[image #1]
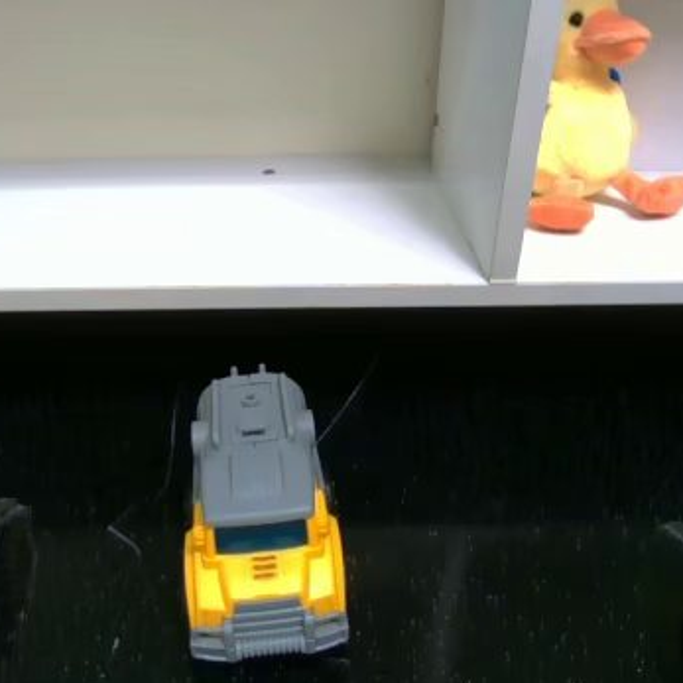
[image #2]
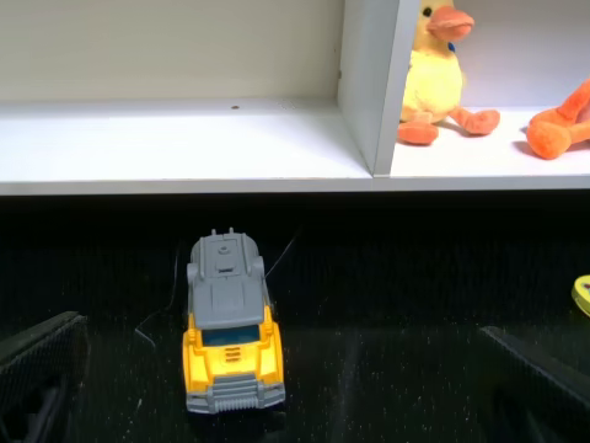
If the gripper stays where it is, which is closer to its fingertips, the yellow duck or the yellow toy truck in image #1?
The yellow toy truck
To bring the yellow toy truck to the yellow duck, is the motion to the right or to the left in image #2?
Right
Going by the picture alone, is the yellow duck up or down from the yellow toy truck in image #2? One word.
Up
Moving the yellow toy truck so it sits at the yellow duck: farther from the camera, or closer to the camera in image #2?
Farther
